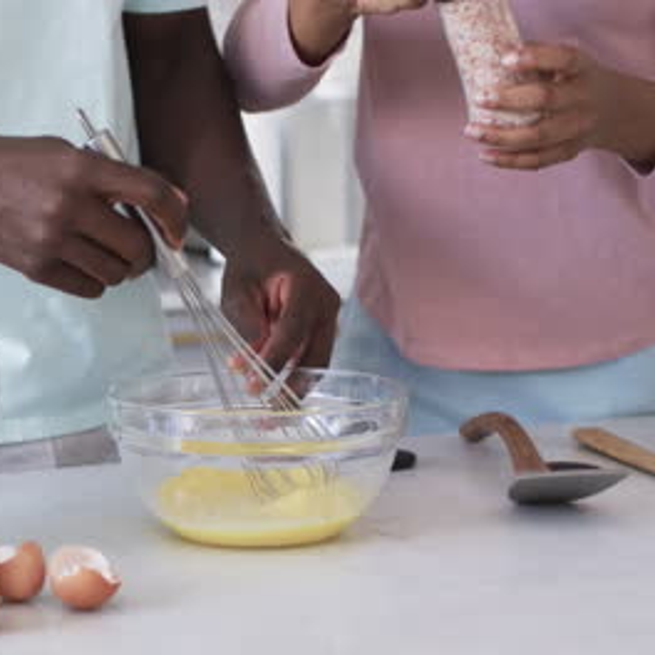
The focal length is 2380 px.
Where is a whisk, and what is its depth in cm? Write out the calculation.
Position in the image: (231, 358)
Edges: (78, 110), (306, 482)
Span in the image = sqrt((306 - 78)^2 + (482 - 110)^2) = 436 px
Physical span ≈ 28.6 cm
Depth = focal length * physical span / span in the image = 2380 * 28.6 / 436 = 156.1 cm
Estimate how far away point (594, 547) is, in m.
1.46
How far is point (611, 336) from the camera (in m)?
1.94
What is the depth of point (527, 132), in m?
1.67
